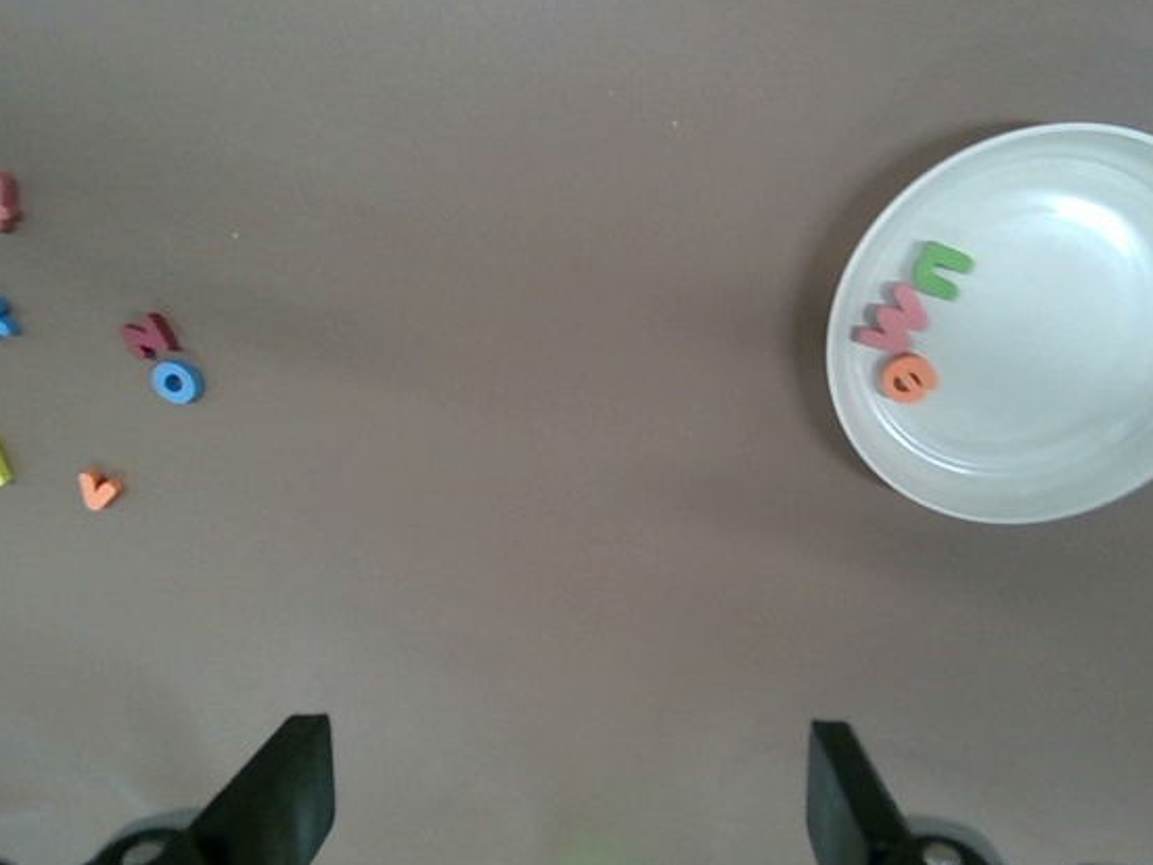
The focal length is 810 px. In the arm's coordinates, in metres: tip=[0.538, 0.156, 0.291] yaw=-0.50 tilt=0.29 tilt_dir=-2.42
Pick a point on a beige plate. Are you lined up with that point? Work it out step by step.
Beige plate: at (1128, 440)
Where the gripper would land: (659, 350)
Gap right in the picture ≈ 0.244 m
Gap up in the picture ≈ -0.039 m
Picture right, in the arm's axes = (cos(yaw), sin(yaw)) = (cos(-0.50), sin(-0.50)) = (0.878, -0.479)
Picture up, in the arm's axes = (-sin(yaw), cos(yaw)) = (0.479, 0.878)
Move = gap right × picture right + gap up × picture up = 0.244 × (0.878, -0.479) + (-0.039) × (0.479, 0.878) = (0.196, -0.151) m
Target = tip + move = (0.538, 0.156) + (0.196, -0.151) = (0.734, 0.005) m
Distance to move = √(0.196² + (-0.151)²) = 0.247 m
Lined up (within 0.02 m)? 0.247 ≥ 0.02, so no
